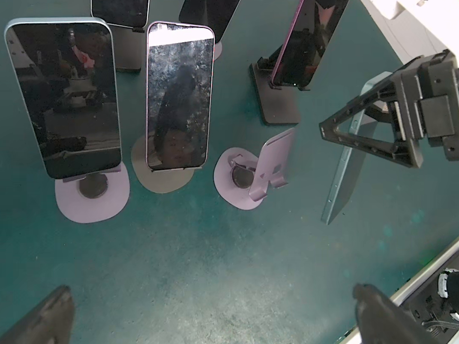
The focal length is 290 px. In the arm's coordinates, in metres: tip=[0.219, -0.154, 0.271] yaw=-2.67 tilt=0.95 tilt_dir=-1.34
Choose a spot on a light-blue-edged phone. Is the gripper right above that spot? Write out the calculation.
Light-blue-edged phone: pixel (346, 164)
Spot straight below the gripper: (133, 294)
Gap right in the image ≈ 0.168 m
Gap up in the image ≈ 0.102 m
Image right, in the arm's axes = (cos(yaw), sin(yaw)) = (cos(-2.67), sin(-2.67)) = (-0.891, -0.454)
Image up, in the arm's axes = (-sin(yaw), cos(yaw)) = (0.454, -0.891)
Move = gap right × image right + gap up × image up = 0.168 × (-0.891, -0.454) + 0.102 × (0.454, -0.891) = (-0.103, -0.167) m
Target = tip + move = (0.219, -0.154) + (-0.103, -0.167) = (0.116, -0.321) m
Length of the move = √((-0.103)² + (-0.167)²) = 0.196 m
Lined up (within 0.02 m)? 0.196 ≥ 0.02, so no
